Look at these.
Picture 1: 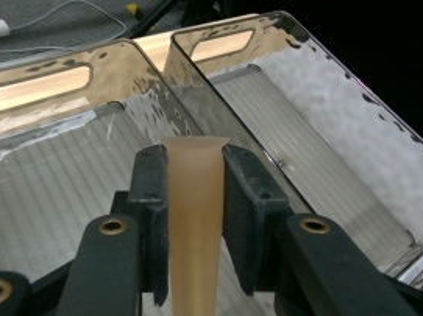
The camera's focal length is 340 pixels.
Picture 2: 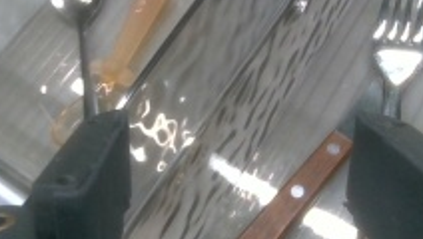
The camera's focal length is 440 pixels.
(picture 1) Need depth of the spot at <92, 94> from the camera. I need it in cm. Close to 29.5 cm.
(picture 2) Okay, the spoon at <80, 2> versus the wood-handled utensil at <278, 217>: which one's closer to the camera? The wood-handled utensil sits closer.
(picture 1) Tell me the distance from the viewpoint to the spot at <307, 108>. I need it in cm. 39.6 cm from the camera.
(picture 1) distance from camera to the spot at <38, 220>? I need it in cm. 24.1 cm.
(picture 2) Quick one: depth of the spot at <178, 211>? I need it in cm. Depth: 16.6 cm.
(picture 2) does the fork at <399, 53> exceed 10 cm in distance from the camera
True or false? true
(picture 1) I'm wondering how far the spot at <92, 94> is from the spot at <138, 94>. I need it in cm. ~4.2 cm
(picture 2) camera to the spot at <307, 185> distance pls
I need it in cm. It's roughly 20.2 cm from the lens.
